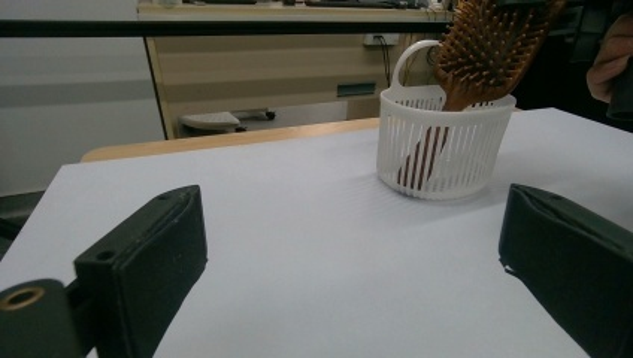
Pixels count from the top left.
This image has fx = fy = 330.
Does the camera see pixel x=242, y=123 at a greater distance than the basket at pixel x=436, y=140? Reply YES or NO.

YES

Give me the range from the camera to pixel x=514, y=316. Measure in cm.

Its depth is about 21.1 cm.

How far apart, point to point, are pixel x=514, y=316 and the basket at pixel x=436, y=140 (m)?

Roughly 0.152 m.

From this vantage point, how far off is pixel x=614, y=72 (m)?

Roughly 0.249 m.

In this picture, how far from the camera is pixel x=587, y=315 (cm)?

Its depth is about 6.9 cm.

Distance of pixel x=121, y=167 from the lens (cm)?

Approximately 37.0 cm.

